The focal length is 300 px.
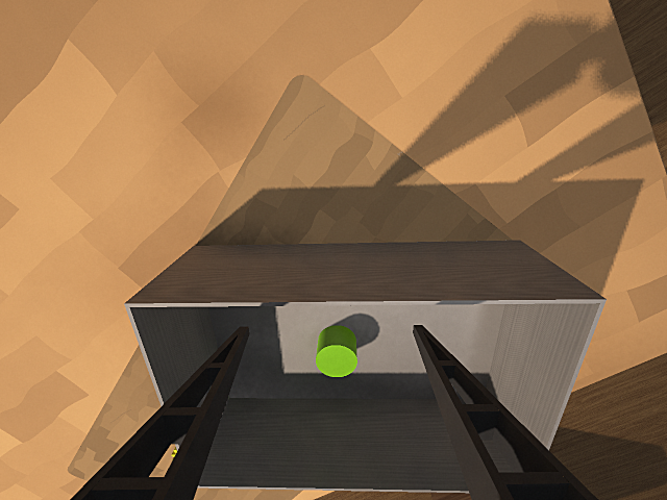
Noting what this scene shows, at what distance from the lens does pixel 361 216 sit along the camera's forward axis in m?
0.203

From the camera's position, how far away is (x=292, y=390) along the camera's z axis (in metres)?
0.264

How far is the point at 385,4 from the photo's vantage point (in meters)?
0.157

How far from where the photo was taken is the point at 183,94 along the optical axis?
0.177 metres

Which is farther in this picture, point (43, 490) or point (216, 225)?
point (43, 490)

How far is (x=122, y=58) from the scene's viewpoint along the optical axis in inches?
6.73

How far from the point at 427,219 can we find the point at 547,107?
0.297 feet

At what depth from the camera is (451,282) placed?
0.511ft

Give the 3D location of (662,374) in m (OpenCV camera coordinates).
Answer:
(1.339, 0.507, 1.228)

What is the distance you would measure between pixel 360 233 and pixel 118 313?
8.00 inches

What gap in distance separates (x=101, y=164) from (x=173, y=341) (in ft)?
0.405

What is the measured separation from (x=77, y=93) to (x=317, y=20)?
14.7 cm

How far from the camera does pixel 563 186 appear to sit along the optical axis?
19.1cm

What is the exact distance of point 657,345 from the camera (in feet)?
0.775

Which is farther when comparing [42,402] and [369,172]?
[42,402]

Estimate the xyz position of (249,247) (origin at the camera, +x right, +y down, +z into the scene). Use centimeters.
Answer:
(-5.8, -0.2, 20.9)

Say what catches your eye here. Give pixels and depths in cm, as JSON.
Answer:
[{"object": "cap", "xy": [337, 351], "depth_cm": 21.6}, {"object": "bin", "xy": [390, 382], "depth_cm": 25.7}]

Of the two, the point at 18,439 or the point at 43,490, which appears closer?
the point at 18,439
